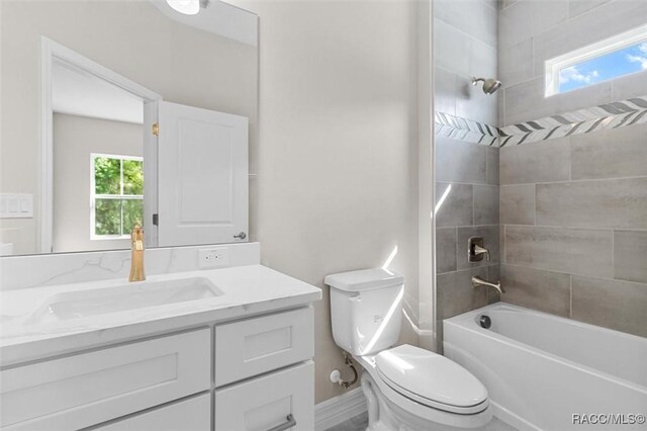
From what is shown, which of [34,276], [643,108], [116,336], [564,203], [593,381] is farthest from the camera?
[564,203]

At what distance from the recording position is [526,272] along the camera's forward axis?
220 cm

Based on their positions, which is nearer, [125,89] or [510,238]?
[125,89]

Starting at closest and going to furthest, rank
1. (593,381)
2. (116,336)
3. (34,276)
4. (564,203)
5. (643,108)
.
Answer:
1. (116,336)
2. (34,276)
3. (593,381)
4. (643,108)
5. (564,203)

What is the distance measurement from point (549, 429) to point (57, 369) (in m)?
1.90

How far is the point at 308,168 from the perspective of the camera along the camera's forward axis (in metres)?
1.59

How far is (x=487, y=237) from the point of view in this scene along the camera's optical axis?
225 centimetres

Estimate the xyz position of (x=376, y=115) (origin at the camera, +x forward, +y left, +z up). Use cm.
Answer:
(184, -31, 58)

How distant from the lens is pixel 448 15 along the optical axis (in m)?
2.02

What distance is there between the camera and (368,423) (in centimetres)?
164

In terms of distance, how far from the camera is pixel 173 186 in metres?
1.27

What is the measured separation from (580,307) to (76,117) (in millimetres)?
2689

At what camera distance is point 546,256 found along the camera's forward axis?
2.10 meters

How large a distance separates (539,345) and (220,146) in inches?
87.6

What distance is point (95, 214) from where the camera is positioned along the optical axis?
113 centimetres

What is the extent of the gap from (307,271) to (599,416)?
1373 mm

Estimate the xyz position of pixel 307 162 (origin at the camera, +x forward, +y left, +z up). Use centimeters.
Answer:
(158, 8, 26)

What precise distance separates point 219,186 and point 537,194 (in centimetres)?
203

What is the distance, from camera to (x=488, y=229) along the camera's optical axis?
7.40 feet

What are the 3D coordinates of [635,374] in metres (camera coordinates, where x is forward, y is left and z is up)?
(1.64, -1.61, -0.82)

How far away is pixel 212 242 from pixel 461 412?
44.9 inches

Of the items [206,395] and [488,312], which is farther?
[488,312]

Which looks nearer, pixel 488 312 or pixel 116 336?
pixel 116 336
